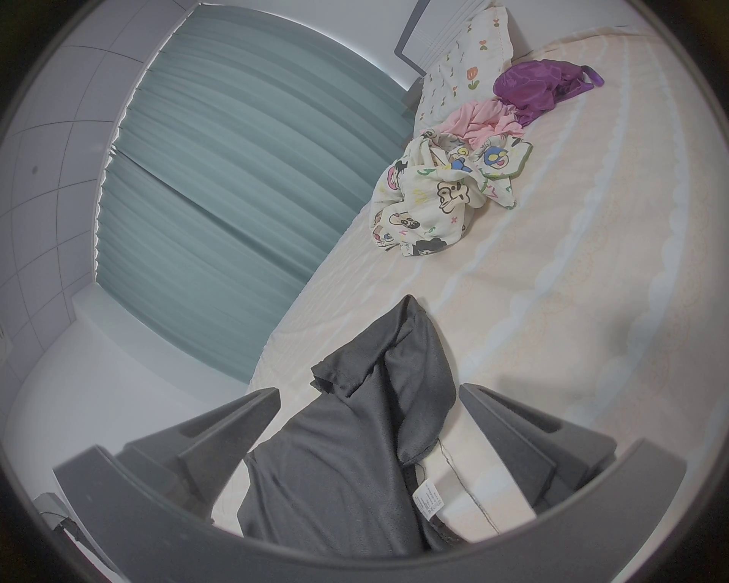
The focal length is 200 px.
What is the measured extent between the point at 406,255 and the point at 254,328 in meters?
1.918

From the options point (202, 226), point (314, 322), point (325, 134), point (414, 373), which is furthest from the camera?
point (202, 226)

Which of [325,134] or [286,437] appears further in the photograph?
[325,134]

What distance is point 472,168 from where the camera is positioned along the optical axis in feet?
0.550

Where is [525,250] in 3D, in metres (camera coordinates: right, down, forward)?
(0.137, -0.035, 0.136)

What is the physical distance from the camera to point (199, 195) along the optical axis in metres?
1.150

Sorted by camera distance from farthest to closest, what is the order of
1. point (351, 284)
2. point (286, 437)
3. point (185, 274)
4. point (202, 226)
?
point (185, 274)
point (202, 226)
point (351, 284)
point (286, 437)

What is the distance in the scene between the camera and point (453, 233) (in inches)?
8.42

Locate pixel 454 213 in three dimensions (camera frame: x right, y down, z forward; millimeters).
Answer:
(100, -87, 198)

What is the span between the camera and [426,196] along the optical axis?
21.3cm

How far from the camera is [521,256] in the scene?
138 millimetres

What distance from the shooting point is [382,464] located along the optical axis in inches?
4.73

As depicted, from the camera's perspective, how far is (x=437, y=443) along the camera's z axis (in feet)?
0.377

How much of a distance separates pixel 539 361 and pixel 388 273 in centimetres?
26.0

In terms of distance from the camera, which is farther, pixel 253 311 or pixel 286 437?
pixel 253 311

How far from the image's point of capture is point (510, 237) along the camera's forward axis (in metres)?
0.156

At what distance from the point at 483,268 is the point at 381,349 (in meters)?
0.132

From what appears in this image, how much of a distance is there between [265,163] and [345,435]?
157.7 cm

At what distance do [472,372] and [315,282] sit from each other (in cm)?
87.1

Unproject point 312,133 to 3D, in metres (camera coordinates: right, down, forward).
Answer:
(-0.354, -1.083, 1.098)

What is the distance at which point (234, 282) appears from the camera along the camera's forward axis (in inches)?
60.09

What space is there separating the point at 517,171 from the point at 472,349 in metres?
0.217

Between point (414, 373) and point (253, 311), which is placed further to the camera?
point (253, 311)
